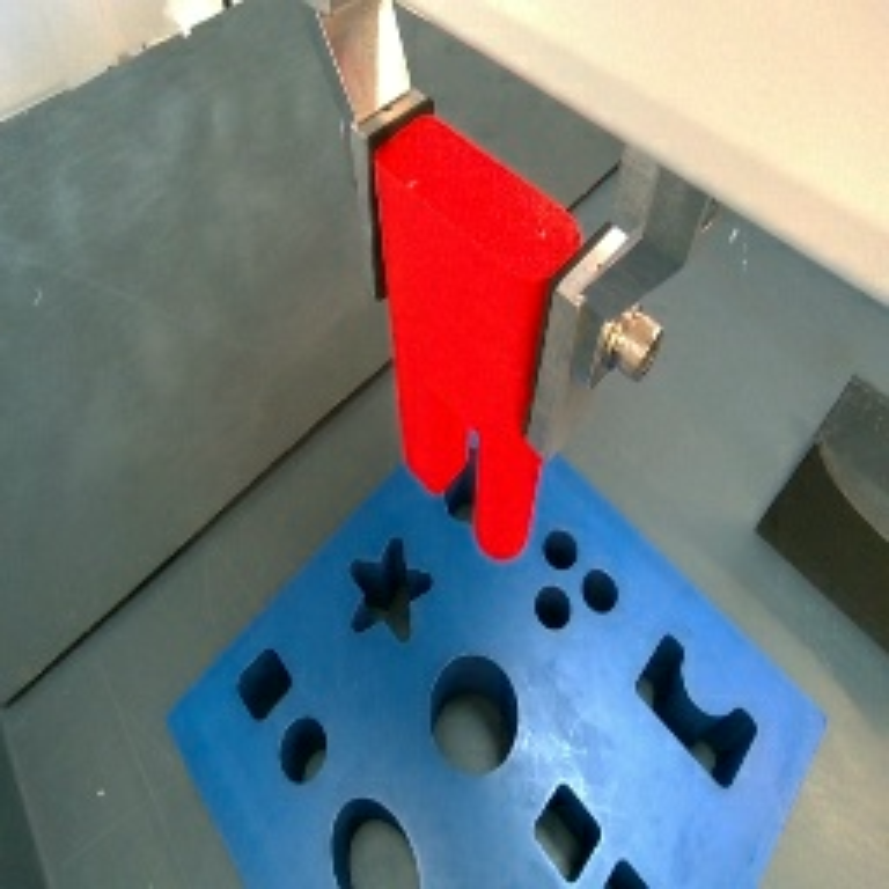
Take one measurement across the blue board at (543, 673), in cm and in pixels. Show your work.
Actual size ~ 28.3 cm
Opposite edges: (210, 673), (779, 673)
Apparent size = 779 - 210 = 569 px
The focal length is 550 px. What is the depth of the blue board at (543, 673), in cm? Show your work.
Distance = focal length * actual size / apparent size = 550 * 28.3 / 569 = 27.4 cm
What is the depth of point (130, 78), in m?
0.32
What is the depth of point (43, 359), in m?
0.31
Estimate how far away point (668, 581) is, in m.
0.29
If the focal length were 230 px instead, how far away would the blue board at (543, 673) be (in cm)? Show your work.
Distance = focal length * actual size / apparent size = 230 * 28.3 / 569 = 11.4 cm
